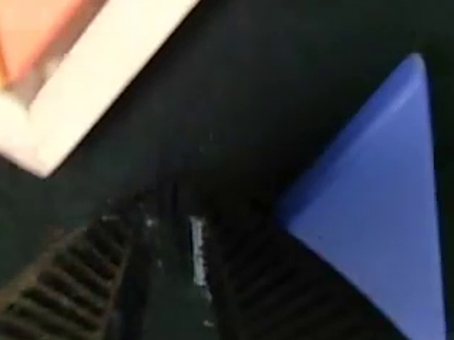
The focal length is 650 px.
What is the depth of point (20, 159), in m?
0.109
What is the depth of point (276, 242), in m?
0.108
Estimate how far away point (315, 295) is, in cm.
9.6
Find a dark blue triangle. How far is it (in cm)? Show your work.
Pixel: (378, 196)
Endpoints: (280, 223), (437, 212)
Size in pixels = sqrt((437 - 280)^2 + (223 - 212)^2) = 157 px
Actual size ≈ 2.7 cm
Depth = focal length * actual size / size in pixels = 650 * 2.7 / 157 = 11.2 cm
